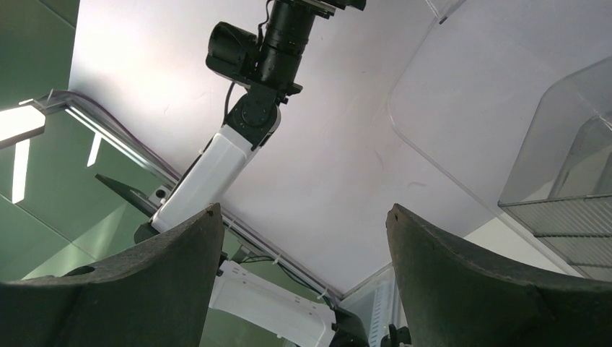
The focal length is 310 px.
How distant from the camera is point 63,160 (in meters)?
1.05

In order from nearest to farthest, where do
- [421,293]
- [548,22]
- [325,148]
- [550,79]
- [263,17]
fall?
[421,293]
[548,22]
[550,79]
[263,17]
[325,148]

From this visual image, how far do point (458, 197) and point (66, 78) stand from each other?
4.097 ft

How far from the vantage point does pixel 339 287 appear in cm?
86.2

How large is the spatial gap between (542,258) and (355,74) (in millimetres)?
414

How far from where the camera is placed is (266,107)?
0.43 metres

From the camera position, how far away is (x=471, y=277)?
0.241 ft

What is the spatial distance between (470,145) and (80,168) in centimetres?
116.9

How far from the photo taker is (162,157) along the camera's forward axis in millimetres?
836

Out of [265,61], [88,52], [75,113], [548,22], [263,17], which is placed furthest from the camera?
[75,113]

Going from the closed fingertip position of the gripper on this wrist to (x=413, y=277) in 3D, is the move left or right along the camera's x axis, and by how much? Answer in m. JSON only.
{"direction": "right", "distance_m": 0.039}

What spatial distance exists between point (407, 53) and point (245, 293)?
1.545 ft

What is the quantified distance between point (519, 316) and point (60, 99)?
3.322 feet

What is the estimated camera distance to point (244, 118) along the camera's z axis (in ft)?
1.38

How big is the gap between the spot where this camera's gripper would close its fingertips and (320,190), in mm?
581

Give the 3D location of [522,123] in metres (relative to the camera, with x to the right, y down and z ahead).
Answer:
(0.374, -0.087, 0.540)

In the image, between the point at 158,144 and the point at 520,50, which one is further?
the point at 158,144

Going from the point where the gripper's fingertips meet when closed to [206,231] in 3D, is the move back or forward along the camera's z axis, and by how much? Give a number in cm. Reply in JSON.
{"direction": "back", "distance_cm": 2.7}

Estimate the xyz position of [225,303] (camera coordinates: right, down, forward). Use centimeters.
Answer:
(-11.9, 18.5, 44.4)

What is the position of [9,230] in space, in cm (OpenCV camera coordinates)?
(-127.3, 24.3, 130.9)

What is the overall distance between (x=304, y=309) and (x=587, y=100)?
55.2 cm

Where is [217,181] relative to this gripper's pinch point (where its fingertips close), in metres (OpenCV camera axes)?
(-0.126, -0.007, 0.286)

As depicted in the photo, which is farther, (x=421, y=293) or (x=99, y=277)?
(x=421, y=293)

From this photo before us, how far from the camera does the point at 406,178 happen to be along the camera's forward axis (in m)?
0.65

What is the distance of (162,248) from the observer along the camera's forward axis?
0.297 feet

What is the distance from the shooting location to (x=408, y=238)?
0.12 meters

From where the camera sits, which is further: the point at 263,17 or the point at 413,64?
the point at 263,17
